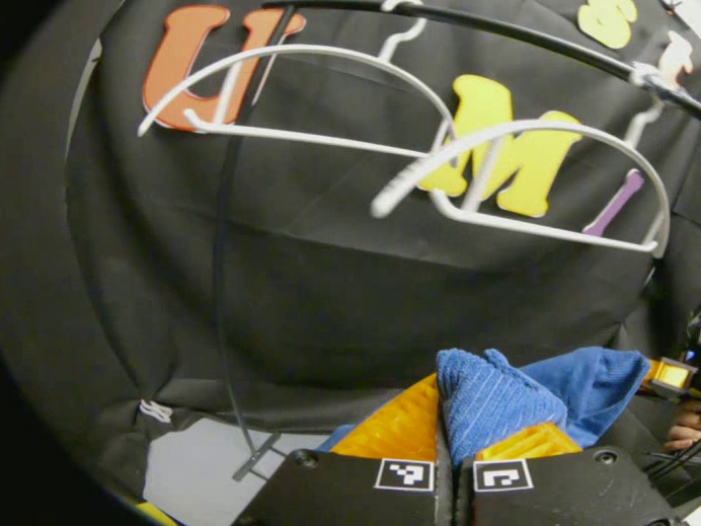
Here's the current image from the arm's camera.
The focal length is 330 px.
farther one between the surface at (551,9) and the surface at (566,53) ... the surface at (551,9)
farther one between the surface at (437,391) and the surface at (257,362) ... the surface at (257,362)
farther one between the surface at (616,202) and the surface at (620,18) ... the surface at (616,202)
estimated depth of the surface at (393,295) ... 72 centimetres
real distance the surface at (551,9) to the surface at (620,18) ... 23 centimetres
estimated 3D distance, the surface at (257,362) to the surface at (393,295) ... 42 centimetres
